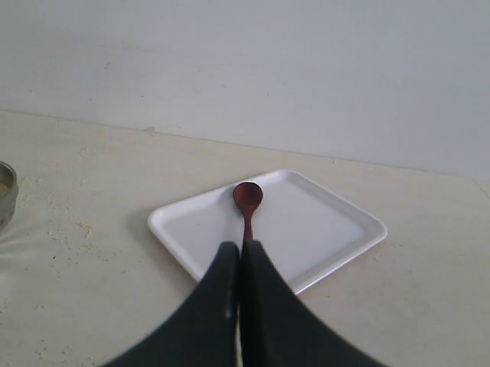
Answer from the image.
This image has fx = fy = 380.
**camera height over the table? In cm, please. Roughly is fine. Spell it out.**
Twenty-nine centimetres

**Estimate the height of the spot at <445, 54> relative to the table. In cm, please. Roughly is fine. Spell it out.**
Twenty-one centimetres

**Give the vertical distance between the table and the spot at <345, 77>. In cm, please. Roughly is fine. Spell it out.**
Fifteen centimetres

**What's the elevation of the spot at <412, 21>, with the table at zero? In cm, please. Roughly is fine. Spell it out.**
Twenty-five centimetres

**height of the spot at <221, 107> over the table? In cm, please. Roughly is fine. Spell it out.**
Seven centimetres

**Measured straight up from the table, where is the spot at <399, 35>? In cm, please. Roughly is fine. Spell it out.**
Twenty-three centimetres

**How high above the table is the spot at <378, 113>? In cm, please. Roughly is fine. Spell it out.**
Ten centimetres

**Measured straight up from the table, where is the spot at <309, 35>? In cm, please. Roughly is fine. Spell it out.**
Twenty-one centimetres

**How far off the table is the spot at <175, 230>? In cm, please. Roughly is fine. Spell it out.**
Zero centimetres

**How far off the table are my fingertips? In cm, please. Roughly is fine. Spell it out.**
Twenty centimetres

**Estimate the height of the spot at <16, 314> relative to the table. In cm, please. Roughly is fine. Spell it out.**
Zero centimetres

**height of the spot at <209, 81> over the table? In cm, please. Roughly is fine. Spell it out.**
Eleven centimetres

